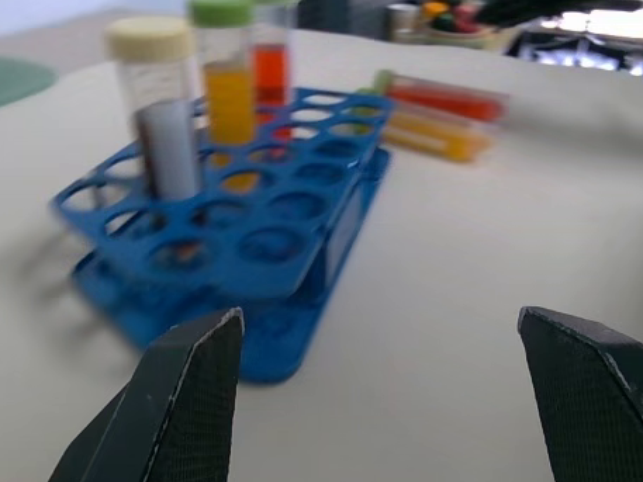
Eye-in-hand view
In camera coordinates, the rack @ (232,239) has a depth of 24.0 cm.
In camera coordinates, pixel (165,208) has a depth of 26.3 cm.
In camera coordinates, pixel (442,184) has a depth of 39.2 cm.
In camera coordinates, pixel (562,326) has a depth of 8.4 cm.
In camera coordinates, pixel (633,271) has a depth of 30.5 cm.
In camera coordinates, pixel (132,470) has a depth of 5.9 cm.
